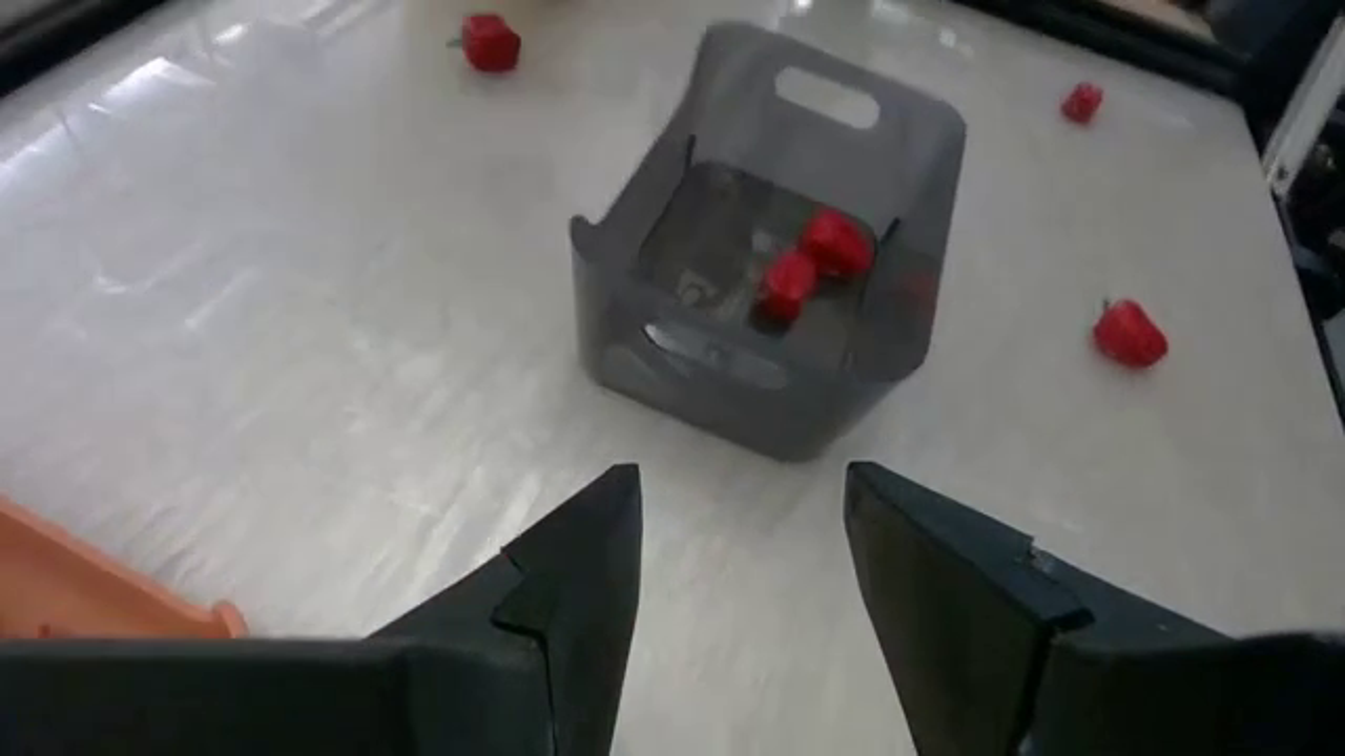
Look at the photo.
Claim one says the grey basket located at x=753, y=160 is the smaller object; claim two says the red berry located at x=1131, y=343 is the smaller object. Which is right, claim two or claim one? Claim two
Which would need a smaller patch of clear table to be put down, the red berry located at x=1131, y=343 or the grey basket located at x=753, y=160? The red berry
